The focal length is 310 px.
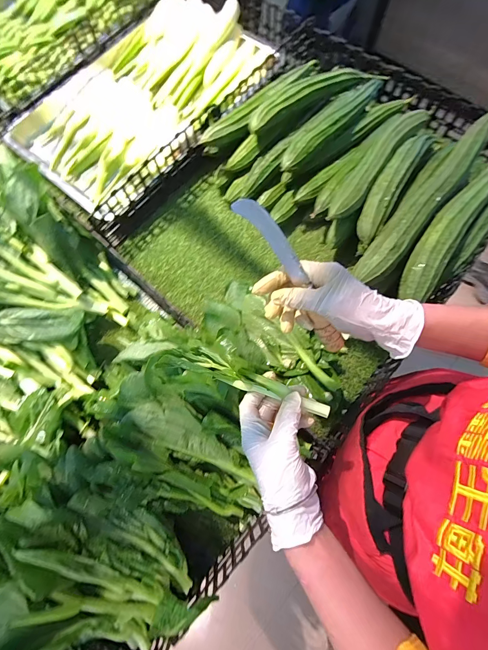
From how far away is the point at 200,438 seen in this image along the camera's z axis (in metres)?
0.465

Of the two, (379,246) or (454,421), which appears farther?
(379,246)

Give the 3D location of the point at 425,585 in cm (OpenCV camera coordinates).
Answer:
(13.8, 19.9, 22.9)

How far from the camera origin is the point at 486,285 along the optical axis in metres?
1.463

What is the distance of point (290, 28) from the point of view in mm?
839

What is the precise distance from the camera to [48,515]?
37.5 cm

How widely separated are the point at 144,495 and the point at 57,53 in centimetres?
101.3

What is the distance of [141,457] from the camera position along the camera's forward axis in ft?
1.350

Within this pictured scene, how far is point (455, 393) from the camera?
310 mm

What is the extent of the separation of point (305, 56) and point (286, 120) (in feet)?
0.964

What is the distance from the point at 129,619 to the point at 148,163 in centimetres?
78.9

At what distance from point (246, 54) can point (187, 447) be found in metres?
0.952

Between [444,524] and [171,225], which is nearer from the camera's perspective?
[444,524]

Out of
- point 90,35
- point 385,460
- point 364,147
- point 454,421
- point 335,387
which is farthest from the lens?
point 90,35

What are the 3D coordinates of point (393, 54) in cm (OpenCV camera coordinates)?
(92.0, -165.5, 204.0)

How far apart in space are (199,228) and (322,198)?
0.884 feet

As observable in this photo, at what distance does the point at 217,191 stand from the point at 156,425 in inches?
21.47

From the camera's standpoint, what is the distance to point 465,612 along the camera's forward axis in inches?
7.69

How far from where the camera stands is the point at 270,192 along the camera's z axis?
69.5cm

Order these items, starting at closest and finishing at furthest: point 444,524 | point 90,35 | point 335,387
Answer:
1. point 444,524
2. point 335,387
3. point 90,35

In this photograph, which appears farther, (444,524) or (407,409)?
(407,409)

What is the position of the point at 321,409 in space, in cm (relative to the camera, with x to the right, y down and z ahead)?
(8.1, 8.9, 32.2)

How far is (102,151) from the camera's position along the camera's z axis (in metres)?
0.774
